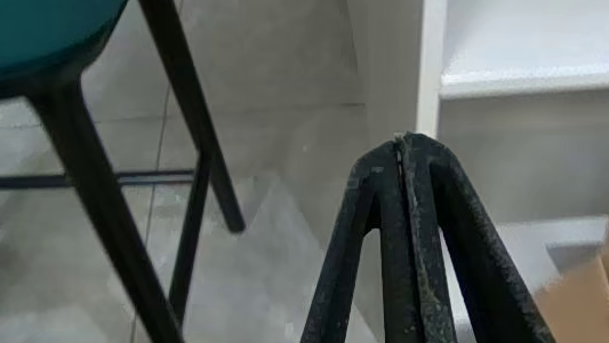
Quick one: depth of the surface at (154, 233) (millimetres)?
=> Approx. 1168 millimetres.
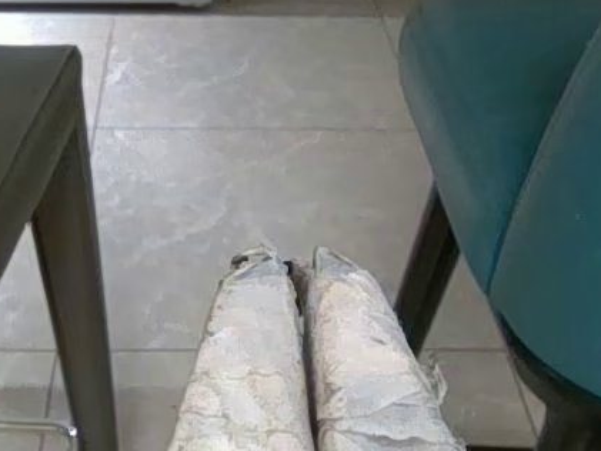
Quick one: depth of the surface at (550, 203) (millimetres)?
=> Approx. 399 millimetres.
